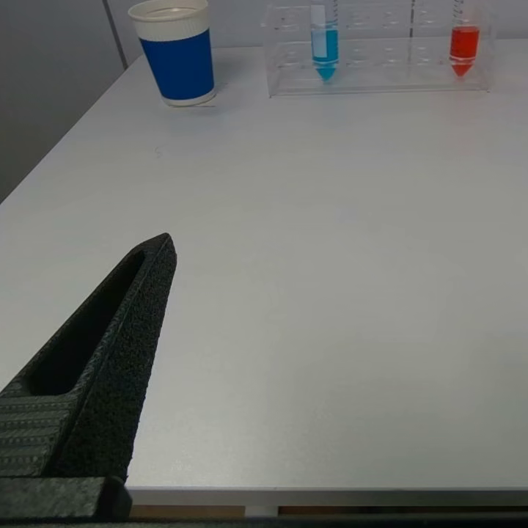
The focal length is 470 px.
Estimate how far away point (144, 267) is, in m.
0.102
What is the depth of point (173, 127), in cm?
47.6
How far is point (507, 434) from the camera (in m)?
0.224
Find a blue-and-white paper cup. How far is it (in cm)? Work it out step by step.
Location: (173, 23)
Endpoints: (146, 54), (211, 49)
Size in pixels = √((211 − 146)² + (54 − 49)²) = 65 px
Actual size ≈ 6.5 cm
Depth = focal length × actual size / size in pixels = 470 × 6.5 / 65 = 47.0 cm
